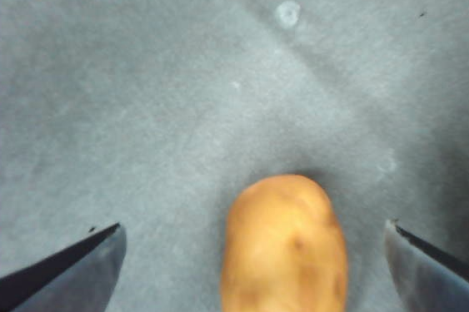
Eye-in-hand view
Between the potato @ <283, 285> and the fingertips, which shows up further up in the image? the fingertips
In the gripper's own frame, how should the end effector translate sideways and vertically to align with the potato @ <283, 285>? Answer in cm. right: 1.0 centimeters / down: 3.7 centimeters
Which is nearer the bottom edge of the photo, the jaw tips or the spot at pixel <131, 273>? the spot at pixel <131, 273>
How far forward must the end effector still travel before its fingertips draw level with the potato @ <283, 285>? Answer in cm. 1.6 centimeters
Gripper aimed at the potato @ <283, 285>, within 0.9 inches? nope
